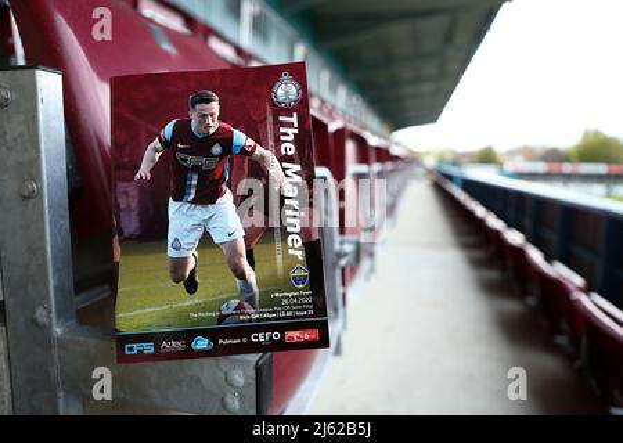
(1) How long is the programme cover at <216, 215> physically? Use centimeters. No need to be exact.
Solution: 21 cm
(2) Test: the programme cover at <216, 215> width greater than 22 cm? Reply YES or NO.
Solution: NO
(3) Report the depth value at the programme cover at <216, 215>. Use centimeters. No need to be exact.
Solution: 54 cm
